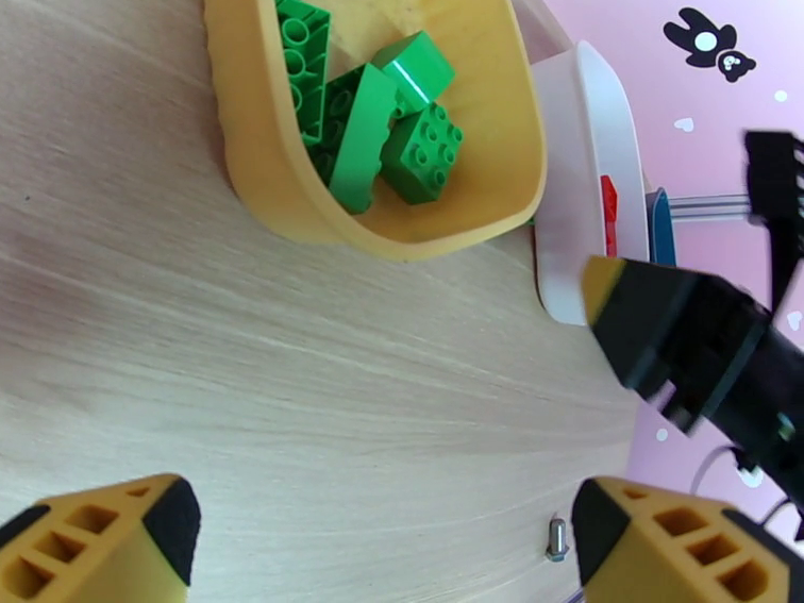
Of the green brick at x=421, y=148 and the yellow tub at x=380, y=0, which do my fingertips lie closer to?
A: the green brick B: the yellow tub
A
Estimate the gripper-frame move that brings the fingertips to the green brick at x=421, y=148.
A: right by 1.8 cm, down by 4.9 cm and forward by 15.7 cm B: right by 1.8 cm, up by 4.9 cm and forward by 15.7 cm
B
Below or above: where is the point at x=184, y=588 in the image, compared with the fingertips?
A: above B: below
B
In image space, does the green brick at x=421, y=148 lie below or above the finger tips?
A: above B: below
A
